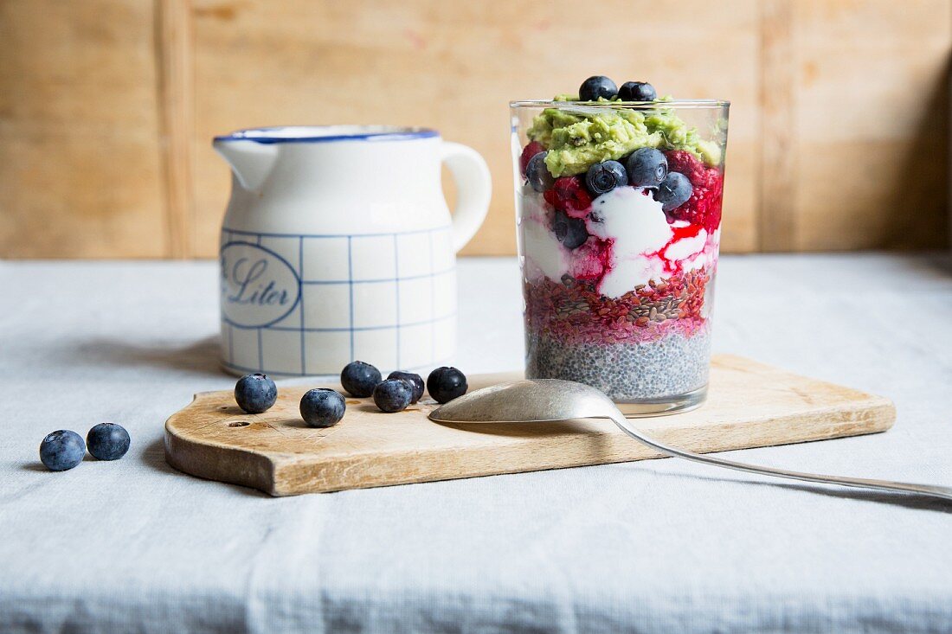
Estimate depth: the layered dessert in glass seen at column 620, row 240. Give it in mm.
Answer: about 584 mm
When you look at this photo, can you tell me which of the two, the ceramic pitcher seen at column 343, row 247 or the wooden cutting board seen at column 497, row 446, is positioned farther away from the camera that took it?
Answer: the ceramic pitcher
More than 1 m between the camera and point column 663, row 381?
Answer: no
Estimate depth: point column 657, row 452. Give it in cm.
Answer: about 57.8 cm
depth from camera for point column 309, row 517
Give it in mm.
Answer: about 516 mm
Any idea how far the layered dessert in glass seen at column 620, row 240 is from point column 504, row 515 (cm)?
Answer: about 12.2 cm
